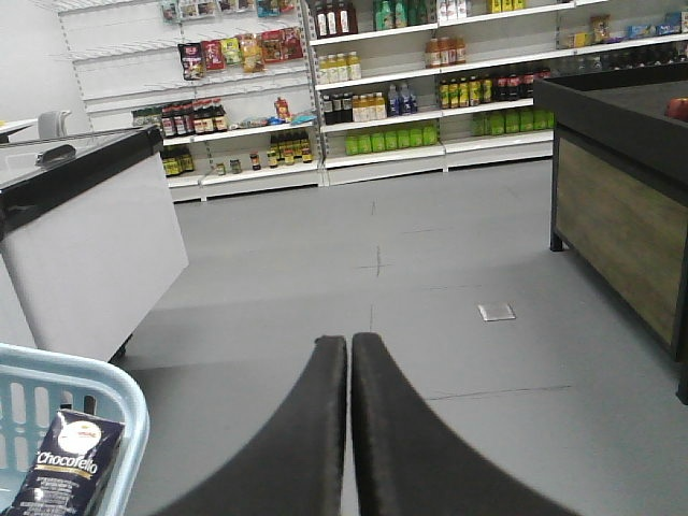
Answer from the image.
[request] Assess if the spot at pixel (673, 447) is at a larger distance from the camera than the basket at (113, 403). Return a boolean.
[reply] true
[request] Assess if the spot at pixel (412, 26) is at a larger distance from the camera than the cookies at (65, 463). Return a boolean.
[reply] true
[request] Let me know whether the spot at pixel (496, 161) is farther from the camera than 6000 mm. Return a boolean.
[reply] false
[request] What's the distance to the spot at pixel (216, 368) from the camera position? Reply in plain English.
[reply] The range from the camera to the spot at pixel (216, 368) is 189.5 cm.
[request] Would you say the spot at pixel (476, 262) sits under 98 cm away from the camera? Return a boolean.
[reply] false
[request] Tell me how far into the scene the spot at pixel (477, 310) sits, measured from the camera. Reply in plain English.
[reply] Seen from the camera, the spot at pixel (477, 310) lies at a depth of 202.6 cm.
